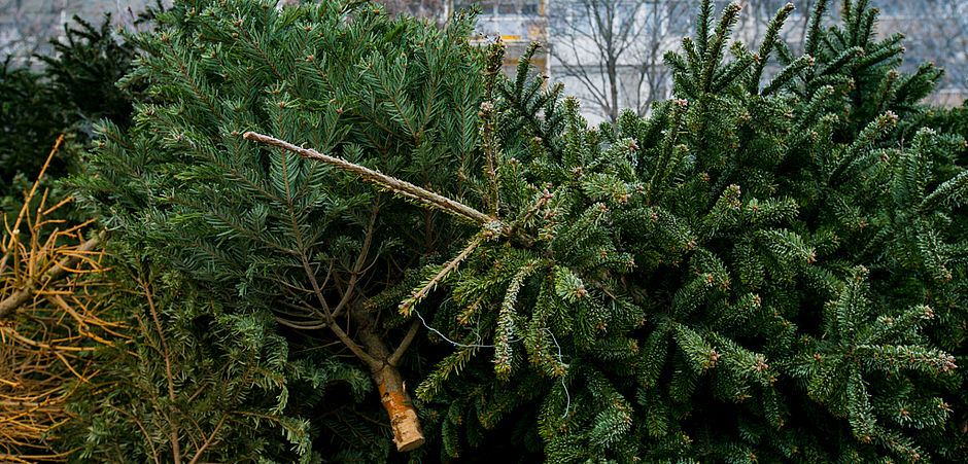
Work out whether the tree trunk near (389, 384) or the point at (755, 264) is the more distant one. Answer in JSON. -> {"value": "tree trunk near (389, 384)"}
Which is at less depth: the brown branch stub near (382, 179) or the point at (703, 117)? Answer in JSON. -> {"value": "brown branch stub near (382, 179)"}
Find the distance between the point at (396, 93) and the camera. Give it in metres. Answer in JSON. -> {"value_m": 1.392}
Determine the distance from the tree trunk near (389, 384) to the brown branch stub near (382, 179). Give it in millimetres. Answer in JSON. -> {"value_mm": 757}
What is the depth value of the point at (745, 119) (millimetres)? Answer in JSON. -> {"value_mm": 1502}
